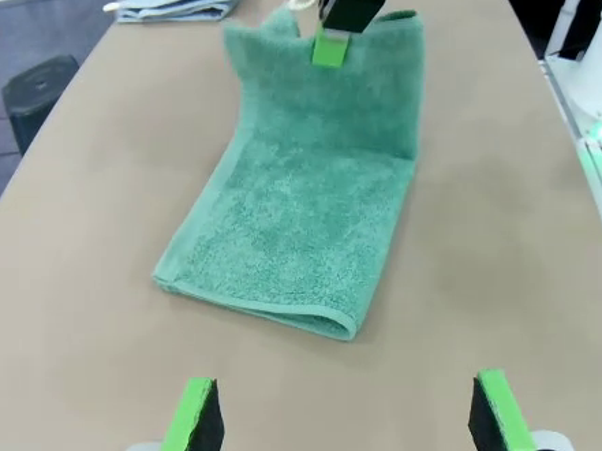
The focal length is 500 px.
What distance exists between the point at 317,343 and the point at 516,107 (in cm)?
37.0

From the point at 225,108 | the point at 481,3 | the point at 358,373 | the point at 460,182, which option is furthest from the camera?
the point at 481,3

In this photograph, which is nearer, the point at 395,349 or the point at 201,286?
the point at 395,349

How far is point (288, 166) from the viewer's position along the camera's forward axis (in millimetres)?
449

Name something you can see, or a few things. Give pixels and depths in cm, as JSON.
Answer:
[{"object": "green towel", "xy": [298, 205], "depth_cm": 42.4}]

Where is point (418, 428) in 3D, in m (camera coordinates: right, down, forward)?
(0.077, 0.136, 0.306)

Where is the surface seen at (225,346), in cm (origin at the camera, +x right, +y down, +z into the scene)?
(-5.5, 8.6, 34.6)

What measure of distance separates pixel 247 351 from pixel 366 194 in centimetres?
17.3

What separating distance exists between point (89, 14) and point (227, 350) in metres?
2.80

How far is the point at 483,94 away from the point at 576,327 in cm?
30.0

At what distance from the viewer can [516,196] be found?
437 mm

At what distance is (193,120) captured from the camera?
19.65 inches

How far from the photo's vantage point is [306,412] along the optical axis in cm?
31.5

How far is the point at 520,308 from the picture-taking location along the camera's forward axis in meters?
0.36

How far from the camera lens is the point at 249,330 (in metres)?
0.35

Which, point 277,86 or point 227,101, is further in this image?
point 227,101

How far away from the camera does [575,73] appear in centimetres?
74.7

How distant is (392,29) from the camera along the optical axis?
1.155 feet
